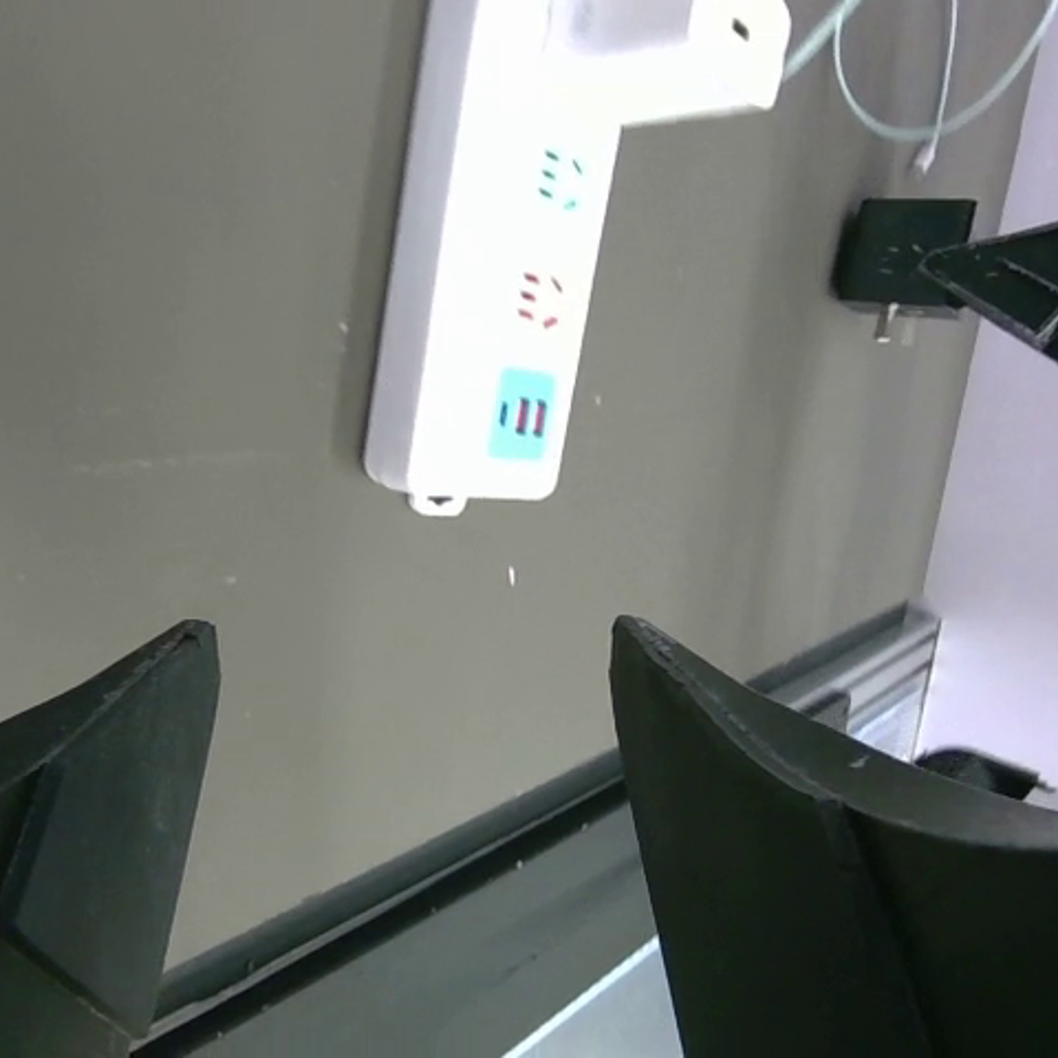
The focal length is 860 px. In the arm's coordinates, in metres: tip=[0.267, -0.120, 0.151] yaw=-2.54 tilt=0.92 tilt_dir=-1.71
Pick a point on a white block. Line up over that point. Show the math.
White block: at (671, 42)
Where the gripper would land: (99, 513)
Gap right in the image ≈ 0.144 m
Gap up in the image ≈ 0.132 m
Image right, in the arm's axes = (cos(yaw), sin(yaw)) = (cos(-2.54), sin(-2.54)) = (-0.824, -0.566)
Image up, in the arm's axes = (-sin(yaw), cos(yaw)) = (0.566, -0.824)
Move = gap right · image right + gap up · image up = 0.144 · (-0.824, -0.566) + 0.132 · (0.566, -0.824) = (-0.044, -0.190) m
Target = tip + move = (0.267, -0.120) + (-0.044, -0.190) = (0.223, -0.310) m
Distance to move = √((-0.044)² + (-0.190)²) = 0.195 m
Lined up to begin with (within 0.02 m)? 0.195 ≥ 0.02, so no
